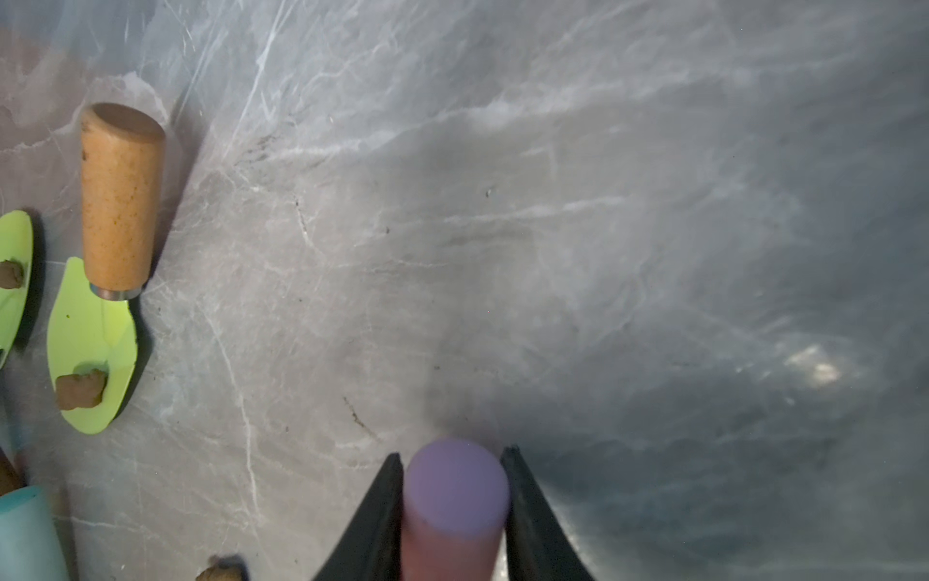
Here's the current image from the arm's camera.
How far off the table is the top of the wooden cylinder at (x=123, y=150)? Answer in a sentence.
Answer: Measured up from the table, the highest point of the wooden cylinder at (x=123, y=150) is at 3.8 cm.
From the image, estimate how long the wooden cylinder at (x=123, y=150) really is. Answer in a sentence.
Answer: End to end, the wooden cylinder at (x=123, y=150) spans about 8.7 cm.
